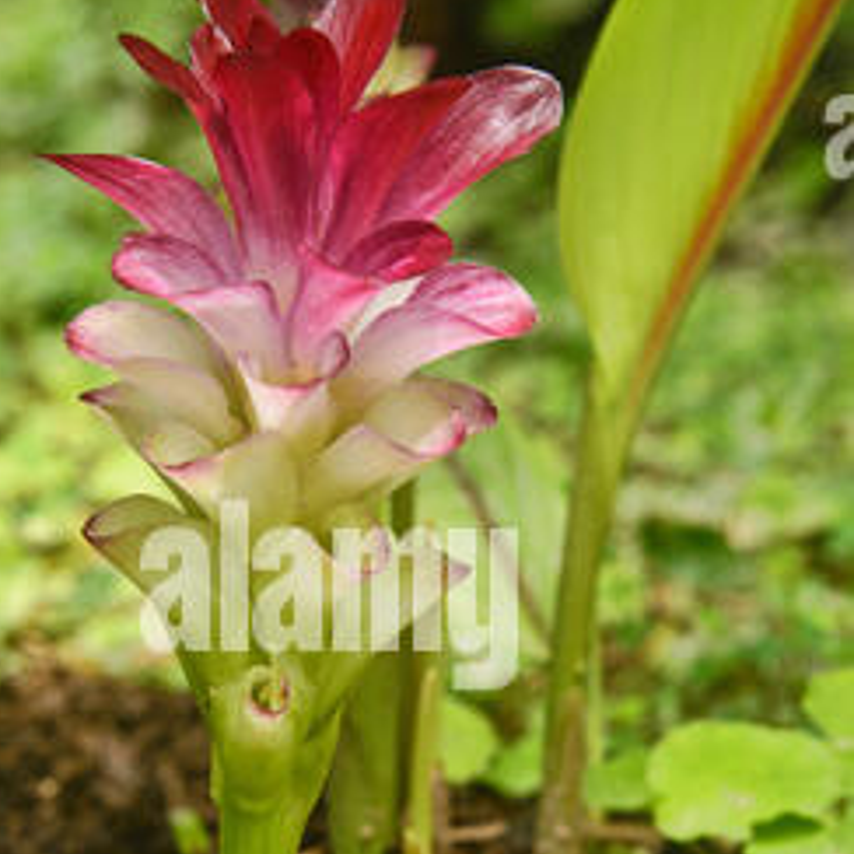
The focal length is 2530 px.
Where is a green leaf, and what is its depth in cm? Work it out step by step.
Position in the image: (740, 778)
Opposite edges: (652, 785), (838, 771)
Span in the image = sqrt((838 - 652)^2 + (785 - 771)^2) = 187 px
Real span ≈ 4.0 cm
Depth = focal length * real span / span in the image = 2530 * 4.0 / 187 = 54.1 cm
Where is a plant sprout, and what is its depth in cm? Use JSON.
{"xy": [288, 453], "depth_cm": 39.6}
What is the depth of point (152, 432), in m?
0.401
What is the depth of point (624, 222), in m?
0.495
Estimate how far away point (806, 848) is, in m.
0.525
